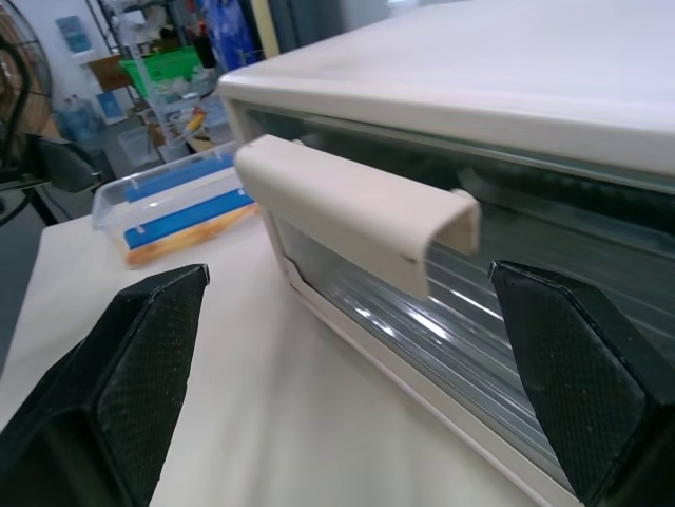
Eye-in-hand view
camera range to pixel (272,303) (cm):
36
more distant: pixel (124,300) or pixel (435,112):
pixel (435,112)
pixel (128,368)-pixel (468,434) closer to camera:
pixel (128,368)
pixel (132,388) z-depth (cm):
6
